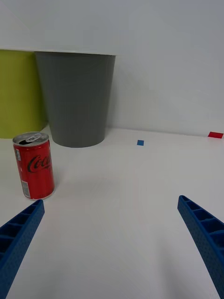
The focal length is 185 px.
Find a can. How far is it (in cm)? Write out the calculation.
Location: (34, 165)
Endpoints: (18, 168), (51, 163)
Span in pixels = √((51 − 18)² + (168 − 163)²) = 33 px
Physical span ≈ 5.0 cm
Depth = focal length × physical span / span in pixels = 185 × 5.0 / 33 = 28.0 cm
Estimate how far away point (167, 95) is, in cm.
57.5
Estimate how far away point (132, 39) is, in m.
0.515
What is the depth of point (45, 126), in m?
0.625
